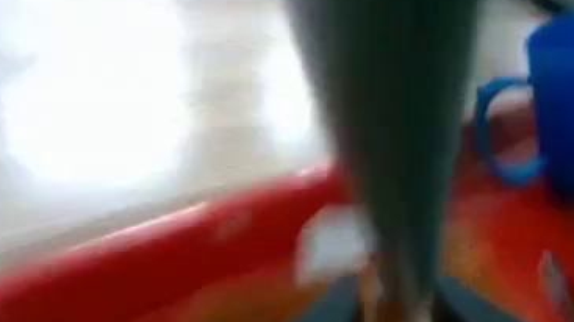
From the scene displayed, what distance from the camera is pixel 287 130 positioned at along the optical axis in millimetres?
284

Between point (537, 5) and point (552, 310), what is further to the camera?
point (537, 5)

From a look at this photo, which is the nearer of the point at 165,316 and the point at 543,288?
the point at 165,316

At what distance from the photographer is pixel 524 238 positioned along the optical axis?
0.808 ft

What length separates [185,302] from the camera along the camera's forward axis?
18.1cm

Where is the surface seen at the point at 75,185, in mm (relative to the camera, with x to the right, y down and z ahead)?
(-85, 11, 220)

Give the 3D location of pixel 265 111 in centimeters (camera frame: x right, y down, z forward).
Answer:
(-1.1, -2.7, 29.4)

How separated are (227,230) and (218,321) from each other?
34 mm

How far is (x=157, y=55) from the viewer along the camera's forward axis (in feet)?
1.032

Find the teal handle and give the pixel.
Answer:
(399,294)

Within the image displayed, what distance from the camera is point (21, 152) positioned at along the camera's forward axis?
22.8 cm

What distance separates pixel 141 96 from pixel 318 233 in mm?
128

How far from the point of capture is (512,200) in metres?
0.272

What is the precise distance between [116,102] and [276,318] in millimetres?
149

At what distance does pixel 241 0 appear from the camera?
40.7 cm

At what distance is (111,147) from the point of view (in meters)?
0.242

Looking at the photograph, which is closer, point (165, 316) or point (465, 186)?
point (165, 316)

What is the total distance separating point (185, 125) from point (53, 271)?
0.120 m
